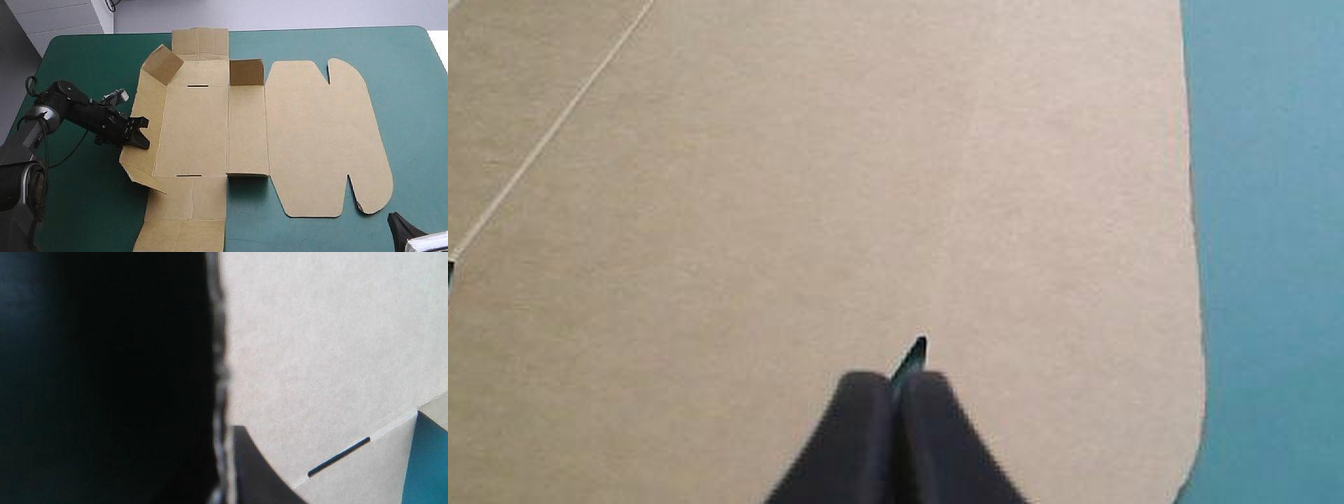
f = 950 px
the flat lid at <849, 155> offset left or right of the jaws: left 17 millimetres
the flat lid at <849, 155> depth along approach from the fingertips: 296 millimetres
